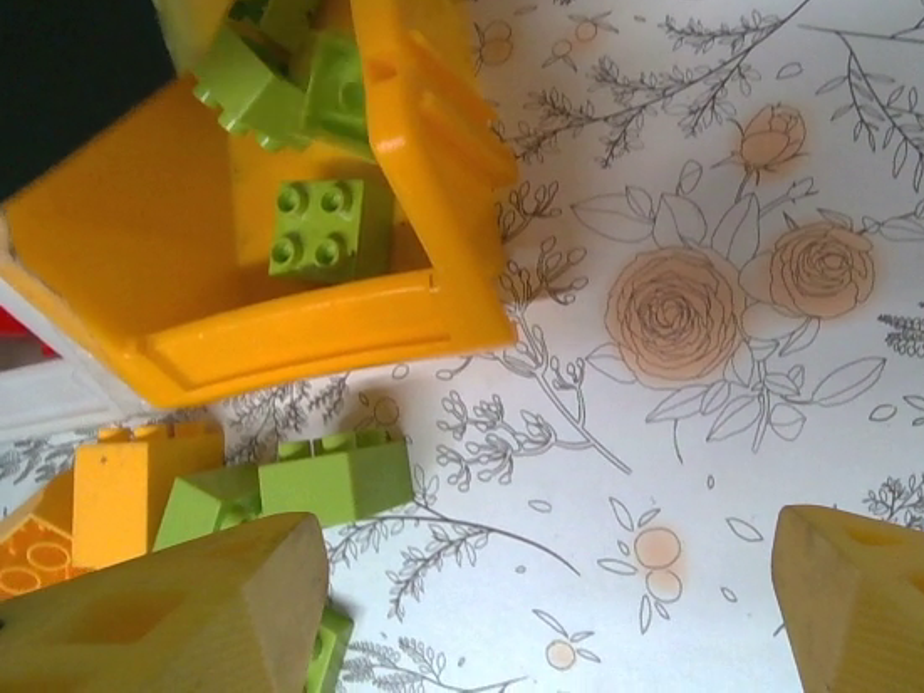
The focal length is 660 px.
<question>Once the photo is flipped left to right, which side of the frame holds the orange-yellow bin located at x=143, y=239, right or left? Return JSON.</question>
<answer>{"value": "right"}</answer>
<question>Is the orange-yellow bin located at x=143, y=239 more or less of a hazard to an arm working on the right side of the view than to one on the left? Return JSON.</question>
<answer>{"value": "less"}</answer>
